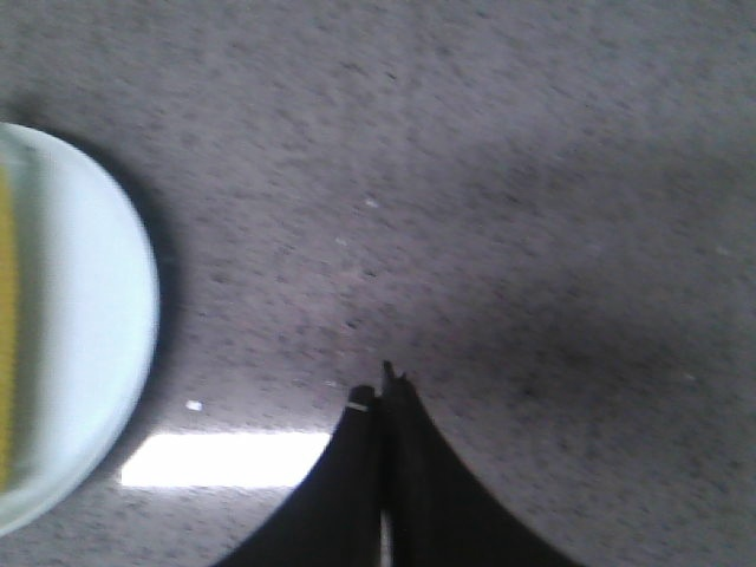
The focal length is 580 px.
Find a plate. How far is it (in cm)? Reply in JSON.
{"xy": [90, 295], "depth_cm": 26.2}
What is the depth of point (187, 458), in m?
0.253
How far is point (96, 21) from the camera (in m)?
0.285
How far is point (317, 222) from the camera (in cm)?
26.3
